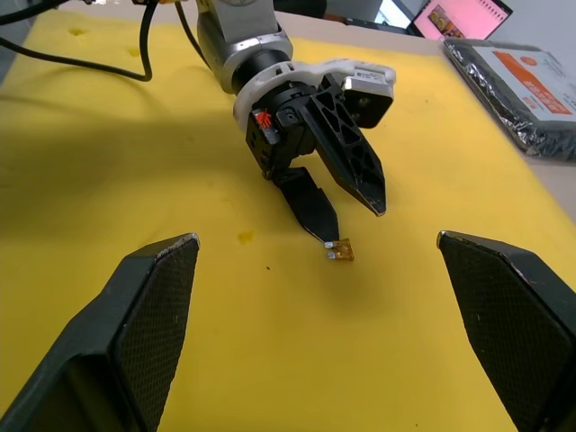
Q1. I'm wondering how far the surface at (x=522, y=72) is from the surface at (x=333, y=265).
a. 27cm
b. 91cm
c. 167cm
d. 49cm
A1. d

Q2. What's the length of the vector from the surface at (x=133, y=85) to the surface at (x=330, y=117)?
a. 31cm
b. 20cm
c. 48cm
A2. b

Q3. How far off is the surface at (x=316, y=136) from the surface at (x=357, y=174)?
a. 3cm
b. 6cm
A3. a

